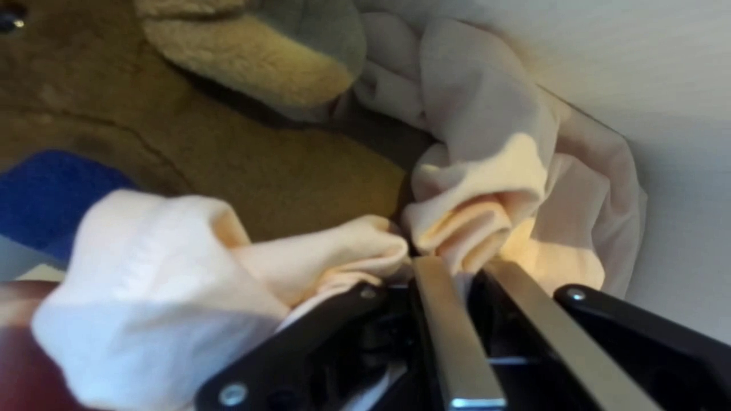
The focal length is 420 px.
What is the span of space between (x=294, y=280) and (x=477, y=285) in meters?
0.07

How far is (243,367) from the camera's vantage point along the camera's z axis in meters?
0.09

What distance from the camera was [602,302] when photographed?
0.384ft

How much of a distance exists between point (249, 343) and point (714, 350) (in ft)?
0.36

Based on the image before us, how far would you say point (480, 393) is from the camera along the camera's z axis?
0.07 m

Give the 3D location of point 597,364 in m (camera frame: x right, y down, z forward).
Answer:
(0.046, 0.031, 0.084)

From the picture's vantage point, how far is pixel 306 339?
9.5 cm

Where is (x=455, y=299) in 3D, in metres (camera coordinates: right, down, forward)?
(0.023, 0.024, 0.108)

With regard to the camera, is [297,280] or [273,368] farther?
[297,280]

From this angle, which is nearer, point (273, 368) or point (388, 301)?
point (273, 368)

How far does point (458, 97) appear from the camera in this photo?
0.453 ft

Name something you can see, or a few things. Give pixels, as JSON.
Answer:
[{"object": "peach shirt", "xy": [155, 285]}, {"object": "brown moose toy", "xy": [280, 177]}]

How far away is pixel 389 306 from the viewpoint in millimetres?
119

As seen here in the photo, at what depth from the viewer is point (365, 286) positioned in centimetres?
11.9

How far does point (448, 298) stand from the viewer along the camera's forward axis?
0.11 metres

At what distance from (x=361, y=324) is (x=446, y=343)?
0.085 ft

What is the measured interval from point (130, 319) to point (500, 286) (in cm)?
10.0
